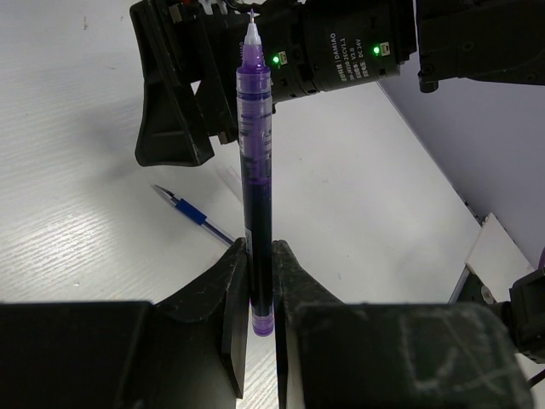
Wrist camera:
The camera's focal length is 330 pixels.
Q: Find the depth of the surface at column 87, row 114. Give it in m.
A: roughly 0.294 metres
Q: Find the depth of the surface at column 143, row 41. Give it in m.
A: roughly 0.196 metres
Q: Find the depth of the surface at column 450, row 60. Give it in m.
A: roughly 0.159 metres
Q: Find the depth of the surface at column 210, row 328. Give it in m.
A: roughly 0.063 metres
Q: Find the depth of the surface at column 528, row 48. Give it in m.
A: roughly 0.145 metres
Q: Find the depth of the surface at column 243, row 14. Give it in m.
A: roughly 0.236 metres
